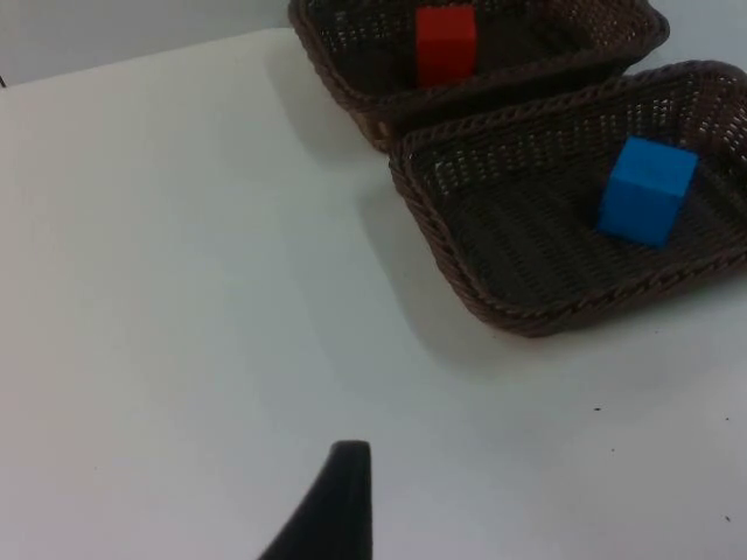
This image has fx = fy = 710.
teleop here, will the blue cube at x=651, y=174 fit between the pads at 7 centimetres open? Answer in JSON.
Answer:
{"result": true}
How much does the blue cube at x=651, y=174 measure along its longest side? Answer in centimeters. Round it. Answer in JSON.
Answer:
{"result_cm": 7}
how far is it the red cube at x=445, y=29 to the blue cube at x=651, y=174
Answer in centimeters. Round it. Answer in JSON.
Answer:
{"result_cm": 22}
